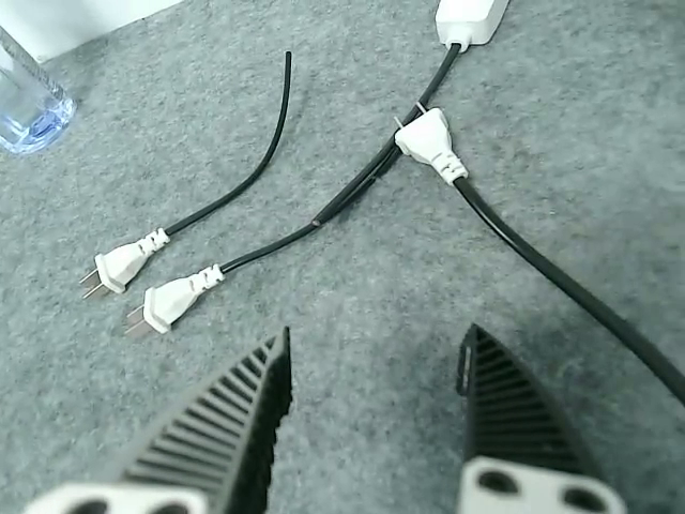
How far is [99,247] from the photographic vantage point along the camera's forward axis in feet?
0.89

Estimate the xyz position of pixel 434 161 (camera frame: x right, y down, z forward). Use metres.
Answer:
(0.041, -0.043, 0.211)

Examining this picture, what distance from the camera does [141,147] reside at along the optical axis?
1.004ft

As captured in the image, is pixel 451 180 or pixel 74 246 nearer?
pixel 451 180

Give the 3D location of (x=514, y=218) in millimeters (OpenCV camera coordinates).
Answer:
(70, -16, 196)

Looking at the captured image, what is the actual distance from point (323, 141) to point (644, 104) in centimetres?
14.6

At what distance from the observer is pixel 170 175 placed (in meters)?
0.28

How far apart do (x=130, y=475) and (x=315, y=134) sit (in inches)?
8.24

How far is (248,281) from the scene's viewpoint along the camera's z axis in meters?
0.23

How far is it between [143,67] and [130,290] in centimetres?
19.2

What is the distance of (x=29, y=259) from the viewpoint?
0.936ft

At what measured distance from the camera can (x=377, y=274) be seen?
20.4cm

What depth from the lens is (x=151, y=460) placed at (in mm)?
83

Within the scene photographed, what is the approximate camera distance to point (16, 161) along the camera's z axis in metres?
0.35

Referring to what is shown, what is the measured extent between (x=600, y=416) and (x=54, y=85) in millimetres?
381

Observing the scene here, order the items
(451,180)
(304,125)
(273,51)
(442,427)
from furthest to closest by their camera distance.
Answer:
(273,51) > (304,125) > (451,180) > (442,427)

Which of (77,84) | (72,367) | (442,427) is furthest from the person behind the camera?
(77,84)

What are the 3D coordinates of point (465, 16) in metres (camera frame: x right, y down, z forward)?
(0.063, -0.122, 0.244)

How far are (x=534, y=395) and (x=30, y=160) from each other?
36.8cm

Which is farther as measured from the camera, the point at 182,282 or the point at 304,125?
the point at 304,125

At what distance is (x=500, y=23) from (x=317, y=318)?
18.6 centimetres

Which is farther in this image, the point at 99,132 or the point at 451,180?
the point at 99,132

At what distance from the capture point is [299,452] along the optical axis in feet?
0.58
